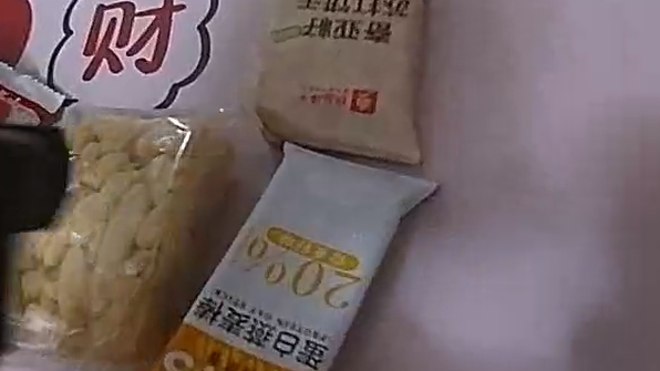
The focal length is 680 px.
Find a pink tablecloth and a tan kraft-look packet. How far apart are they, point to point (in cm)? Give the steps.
Pink tablecloth: at (639, 229), depth ≈ 19.9 cm
Tan kraft-look packet: at (351, 41), depth ≈ 24.3 cm
Difference across the image ≈ 11.5 cm
Depth difference = 24.3 - 19.9 = 4.4 cm
Straight-line distance = √(difference across the image² + depth difference²) = √(11.5² + 4.4²) = 12.3 cm
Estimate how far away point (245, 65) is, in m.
0.265
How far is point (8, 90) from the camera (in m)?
0.267
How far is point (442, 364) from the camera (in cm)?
19.3
